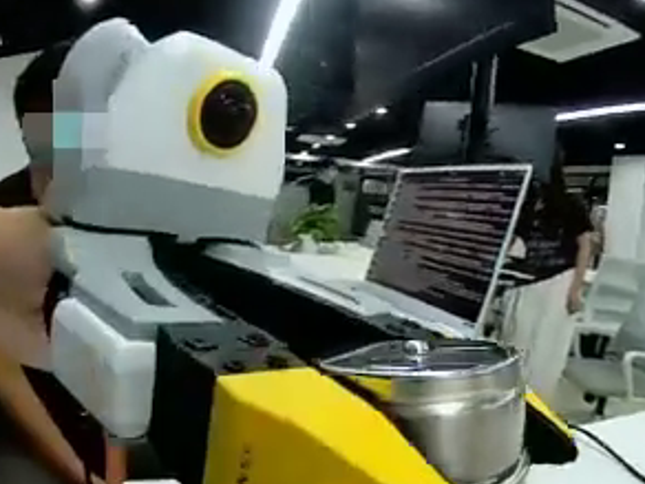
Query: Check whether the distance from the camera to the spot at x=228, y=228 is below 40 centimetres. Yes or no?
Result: Yes
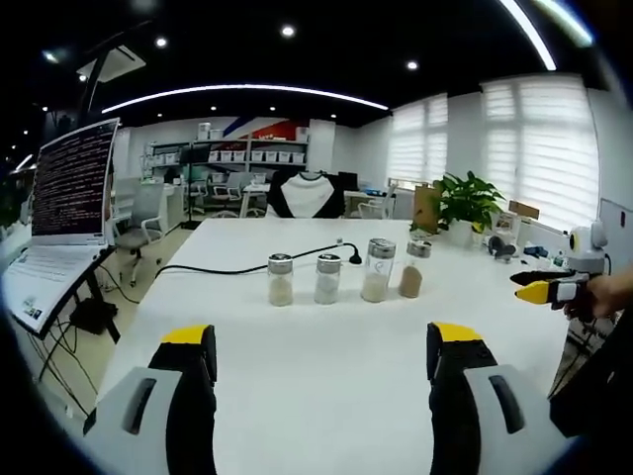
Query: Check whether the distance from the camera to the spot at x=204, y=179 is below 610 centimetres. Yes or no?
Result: Yes
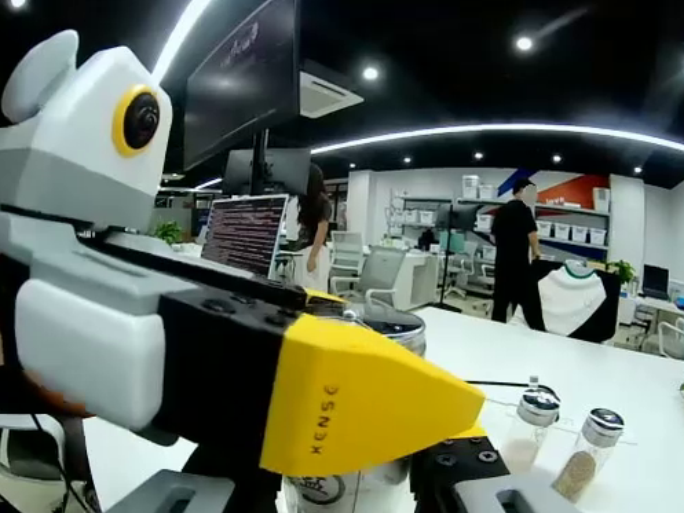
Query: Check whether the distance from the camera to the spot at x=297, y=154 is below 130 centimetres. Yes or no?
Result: No
